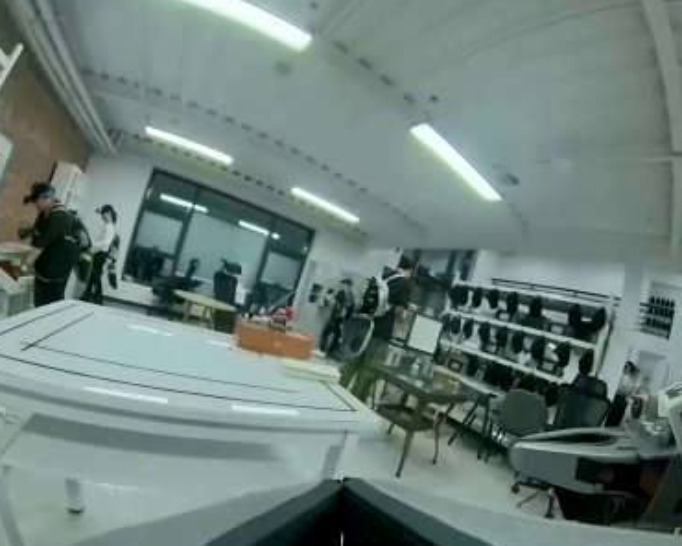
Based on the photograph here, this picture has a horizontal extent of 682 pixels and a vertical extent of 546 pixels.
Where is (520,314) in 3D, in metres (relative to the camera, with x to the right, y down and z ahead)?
(2.087, 0.404, 2.880)

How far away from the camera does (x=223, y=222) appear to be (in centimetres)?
495.4

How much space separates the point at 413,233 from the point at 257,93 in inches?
133.32

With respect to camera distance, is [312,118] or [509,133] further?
[312,118]

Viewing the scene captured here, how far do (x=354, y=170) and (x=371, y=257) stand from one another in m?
2.109

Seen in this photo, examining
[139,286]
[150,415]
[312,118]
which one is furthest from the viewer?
[139,286]

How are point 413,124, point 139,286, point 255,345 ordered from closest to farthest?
1. point 255,345
2. point 413,124
3. point 139,286

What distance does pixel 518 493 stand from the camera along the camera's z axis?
1.558 metres

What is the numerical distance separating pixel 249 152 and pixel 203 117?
102.3 centimetres

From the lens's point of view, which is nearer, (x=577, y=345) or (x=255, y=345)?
(x=255, y=345)

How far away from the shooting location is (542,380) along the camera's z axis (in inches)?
94.35

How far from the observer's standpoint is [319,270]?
5277 mm

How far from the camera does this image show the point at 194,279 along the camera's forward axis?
468.6 centimetres

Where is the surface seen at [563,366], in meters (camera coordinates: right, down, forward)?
(2.210, 0.813, 2.201)

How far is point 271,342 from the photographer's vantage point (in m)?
0.836

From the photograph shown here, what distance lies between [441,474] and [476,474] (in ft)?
1.288

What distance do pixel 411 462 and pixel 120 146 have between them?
6.208m

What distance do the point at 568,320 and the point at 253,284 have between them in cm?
486.9

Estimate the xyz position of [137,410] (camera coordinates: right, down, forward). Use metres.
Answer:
(-0.289, 0.178, 0.305)

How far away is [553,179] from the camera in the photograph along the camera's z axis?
2403 mm

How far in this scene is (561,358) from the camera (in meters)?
2.178

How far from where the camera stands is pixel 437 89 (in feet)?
6.822

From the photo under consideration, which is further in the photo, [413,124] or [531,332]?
[531,332]
